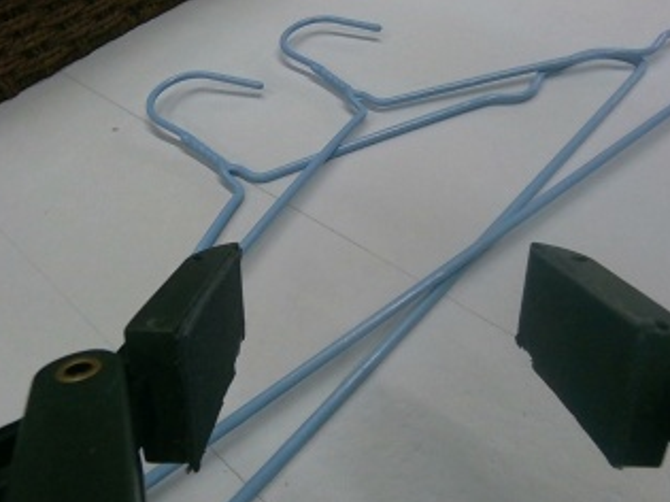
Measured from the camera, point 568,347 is 84 mm away.
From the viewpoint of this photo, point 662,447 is 70 mm away.
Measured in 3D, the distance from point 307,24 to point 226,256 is 257 mm.
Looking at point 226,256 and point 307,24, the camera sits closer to point 226,256.
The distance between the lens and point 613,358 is 72 mm.
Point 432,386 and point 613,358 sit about 86 mm from each other.
